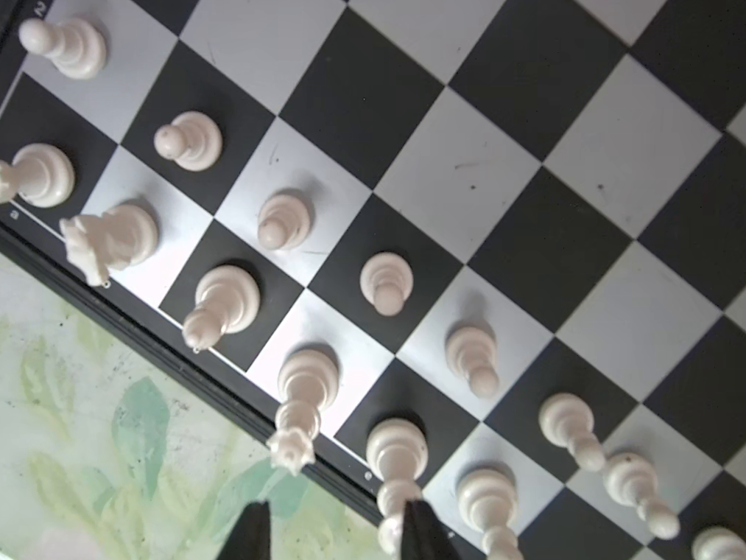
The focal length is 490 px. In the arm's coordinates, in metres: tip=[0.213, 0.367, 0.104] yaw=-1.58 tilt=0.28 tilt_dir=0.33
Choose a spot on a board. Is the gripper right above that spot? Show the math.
Board: at (631, 47)
Spot straight below the gripper: (349, 365)
Offset right in the image ≈ 0.079 m
Offset up in the image ≈ 0.091 m
Image right, in the arm's axes = (cos(yaw), sin(yaw)) = (cos(-1.58), sin(-1.58)) = (-0.009, -1.000)
Image up, in the arm's axes = (-sin(yaw), cos(yaw)) = (1.000, -0.009)
Move = offset right * image right + offset up * image up = 0.079 * (-0.009, -1.000) + 0.091 * (1.000, -0.009) = (0.090, -0.080) m
Target = tip + move = (0.213, 0.367) + (0.090, -0.080) = (0.303, 0.287) m
Distance to move = sqrt(0.090^2 + (-0.080)^2) = 0.120 m
Lined up (within 0.02 m)? 0.120 >= 0.02, so no
